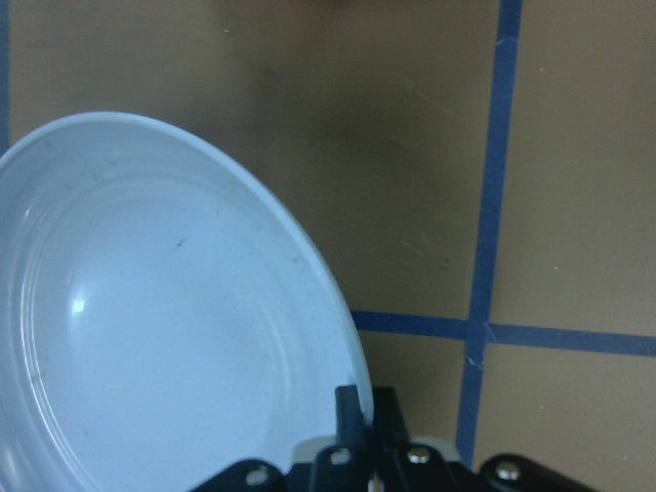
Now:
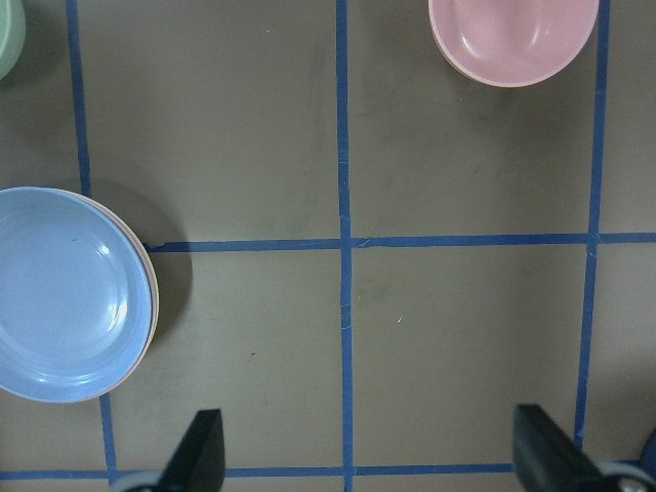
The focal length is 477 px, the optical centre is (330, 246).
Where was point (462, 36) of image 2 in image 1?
out of view
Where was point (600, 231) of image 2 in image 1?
[490, 318]
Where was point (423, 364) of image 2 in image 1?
out of view
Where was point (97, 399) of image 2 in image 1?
out of view
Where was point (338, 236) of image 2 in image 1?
out of view
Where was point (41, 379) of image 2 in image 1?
out of view
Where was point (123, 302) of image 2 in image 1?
out of view
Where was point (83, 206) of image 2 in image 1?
out of view
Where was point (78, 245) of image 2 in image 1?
out of view
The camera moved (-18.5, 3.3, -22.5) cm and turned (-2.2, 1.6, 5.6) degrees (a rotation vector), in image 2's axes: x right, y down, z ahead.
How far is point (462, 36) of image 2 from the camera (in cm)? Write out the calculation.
Match in image 1: out of view, so can't triangulate
Estimated depth: about 42.4 cm
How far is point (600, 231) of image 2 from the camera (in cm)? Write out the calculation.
Match in image 1: (490, 318)
Lens distortion: small
With the camera's turn undone = (490, 318) rotated by (2.2, -1.6, -5.6) degrees = (480, 284)
Parallax in x = 480 - 600 = -120 px
Pixels from centre = 480 - 330 = 150 px
Depth = (focal length * move right - pixels from centre * move ahead) / parallax = (477 * (-18.5) - 150 * (-22.5)) / (-120) = (-8824.5 - (-3375)) / (-120) = -5449.5 / (-120) = 45.4 cm
